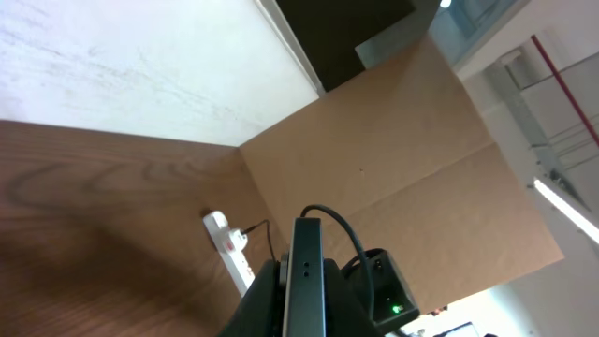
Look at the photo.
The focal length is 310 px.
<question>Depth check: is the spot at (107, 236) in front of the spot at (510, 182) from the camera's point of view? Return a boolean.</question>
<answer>True</answer>
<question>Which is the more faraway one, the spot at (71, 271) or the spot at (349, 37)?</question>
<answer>The spot at (349, 37).</answer>
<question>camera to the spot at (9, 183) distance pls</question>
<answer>36.4cm.</answer>
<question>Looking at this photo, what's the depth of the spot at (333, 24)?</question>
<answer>92.3cm.</answer>
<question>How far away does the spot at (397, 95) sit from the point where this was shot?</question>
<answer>99.6cm.</answer>
